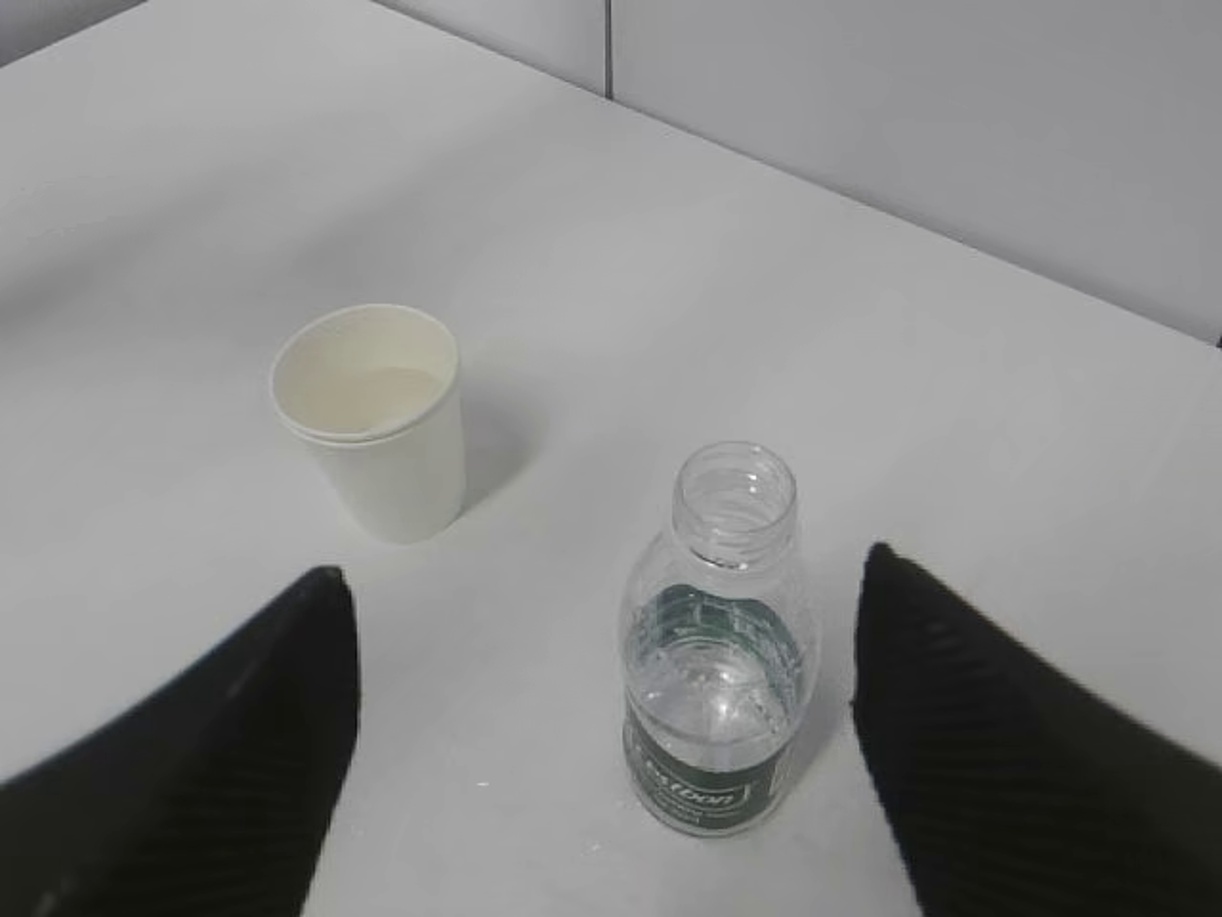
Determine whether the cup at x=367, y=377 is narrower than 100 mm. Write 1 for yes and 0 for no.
1
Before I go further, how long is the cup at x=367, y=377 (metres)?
0.100 m.
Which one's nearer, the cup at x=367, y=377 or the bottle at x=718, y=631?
The bottle.
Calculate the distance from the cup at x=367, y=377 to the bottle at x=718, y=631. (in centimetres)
22.4 cm.
